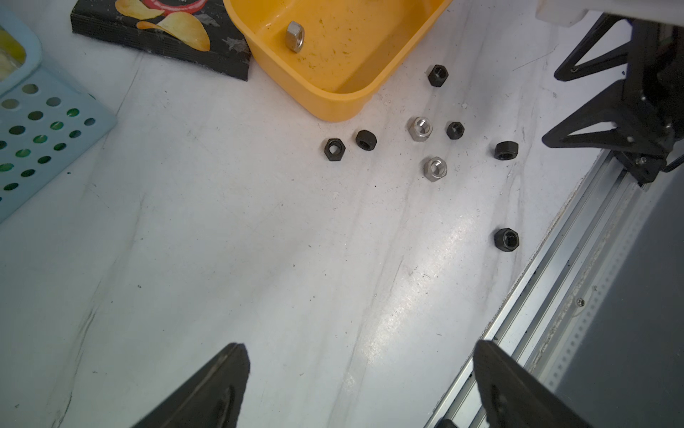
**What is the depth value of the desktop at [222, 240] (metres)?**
about 0.239m

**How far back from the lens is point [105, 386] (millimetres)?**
about 208mm

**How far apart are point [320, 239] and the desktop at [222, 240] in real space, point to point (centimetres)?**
about 9.7cm

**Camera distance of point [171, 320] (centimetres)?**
about 22.3cm

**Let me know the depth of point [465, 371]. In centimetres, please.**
about 27.1cm

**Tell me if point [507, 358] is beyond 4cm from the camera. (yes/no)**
yes

